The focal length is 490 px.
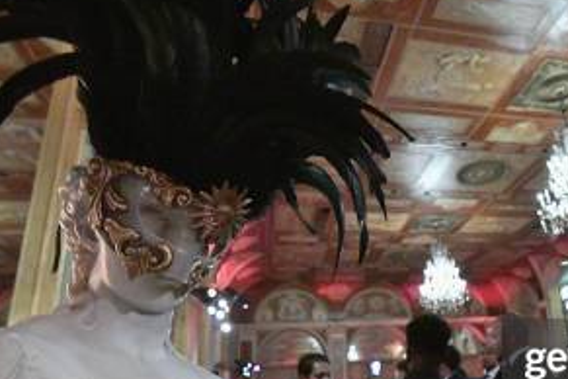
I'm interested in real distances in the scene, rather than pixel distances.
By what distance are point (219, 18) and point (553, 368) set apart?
2336 millimetres

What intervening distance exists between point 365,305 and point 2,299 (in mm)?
14052

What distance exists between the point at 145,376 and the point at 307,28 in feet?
2.49

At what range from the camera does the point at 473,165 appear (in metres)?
7.73

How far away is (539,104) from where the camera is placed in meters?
6.01

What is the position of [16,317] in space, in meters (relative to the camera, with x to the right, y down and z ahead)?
(-1.02, 0.53, 2.21)

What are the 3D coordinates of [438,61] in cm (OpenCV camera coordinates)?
(174, -139, 537)

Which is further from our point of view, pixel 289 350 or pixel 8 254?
pixel 289 350

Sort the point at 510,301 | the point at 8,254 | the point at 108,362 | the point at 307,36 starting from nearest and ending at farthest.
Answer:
the point at 108,362 → the point at 307,36 → the point at 8,254 → the point at 510,301

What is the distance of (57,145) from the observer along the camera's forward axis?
2416 mm

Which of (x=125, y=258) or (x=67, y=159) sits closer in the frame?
(x=125, y=258)

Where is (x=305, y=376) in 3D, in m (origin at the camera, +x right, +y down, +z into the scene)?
(0.18, 1.39, 3.59)

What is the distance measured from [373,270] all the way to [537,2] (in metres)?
10.7

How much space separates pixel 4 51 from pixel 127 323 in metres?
1.62

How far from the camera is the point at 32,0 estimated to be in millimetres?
942

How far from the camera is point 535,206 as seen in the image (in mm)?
9122

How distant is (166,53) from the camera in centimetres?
84

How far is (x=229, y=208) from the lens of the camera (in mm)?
849

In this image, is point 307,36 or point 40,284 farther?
point 40,284

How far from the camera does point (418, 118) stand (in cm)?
652

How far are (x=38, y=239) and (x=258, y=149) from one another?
165 centimetres

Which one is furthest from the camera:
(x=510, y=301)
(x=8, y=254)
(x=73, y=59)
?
(x=510, y=301)

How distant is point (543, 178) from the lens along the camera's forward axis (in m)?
8.06
